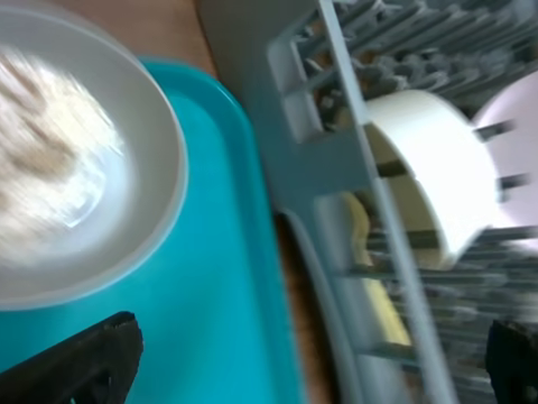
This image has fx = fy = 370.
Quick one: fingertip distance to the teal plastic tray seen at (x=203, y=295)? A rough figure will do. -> 6 inches.
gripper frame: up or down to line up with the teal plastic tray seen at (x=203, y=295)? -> Down.
